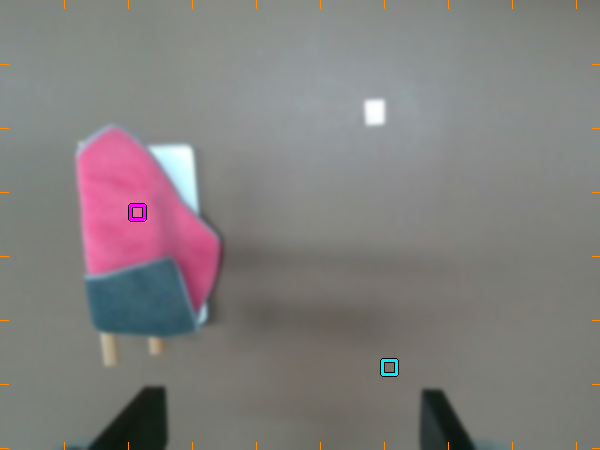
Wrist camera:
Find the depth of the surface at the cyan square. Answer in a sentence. The depth of the surface at the cyan square is 0.586m.
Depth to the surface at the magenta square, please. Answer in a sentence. The distance from the camera to the surface at the magenta square is 0.473m.
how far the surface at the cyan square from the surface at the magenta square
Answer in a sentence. The surface at the magenta square lies at a distance from the surface at the cyan square of about 0.383m.
